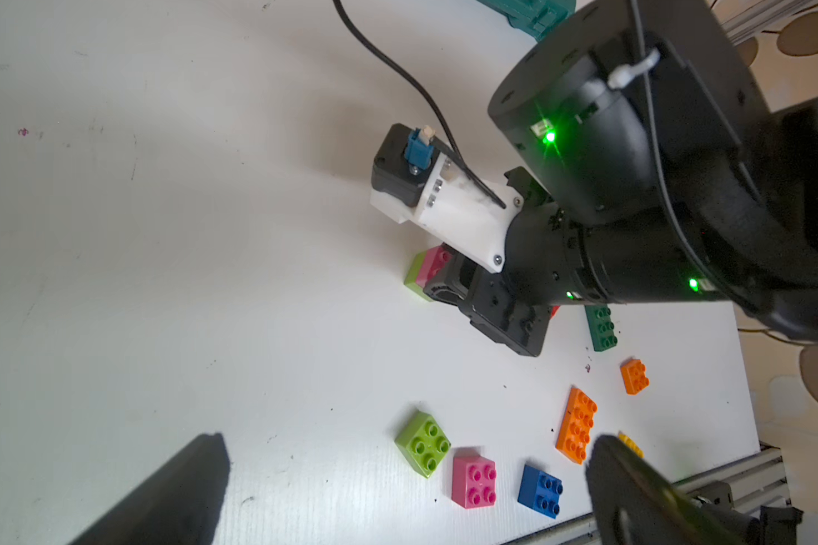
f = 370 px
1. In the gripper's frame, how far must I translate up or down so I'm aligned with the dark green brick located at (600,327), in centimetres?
In the tool frame, the vertical correction needed to align with the dark green brick located at (600,327) is 19.1 centimetres down.
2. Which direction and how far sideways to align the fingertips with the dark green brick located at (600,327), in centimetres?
Approximately 23.0 centimetres right.
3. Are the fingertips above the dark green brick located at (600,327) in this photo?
No.
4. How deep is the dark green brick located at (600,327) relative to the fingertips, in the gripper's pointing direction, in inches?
The dark green brick located at (600,327) is 11.2 inches ahead.
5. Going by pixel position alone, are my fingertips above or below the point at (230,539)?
In the image, the fingertips are above the point at (230,539).
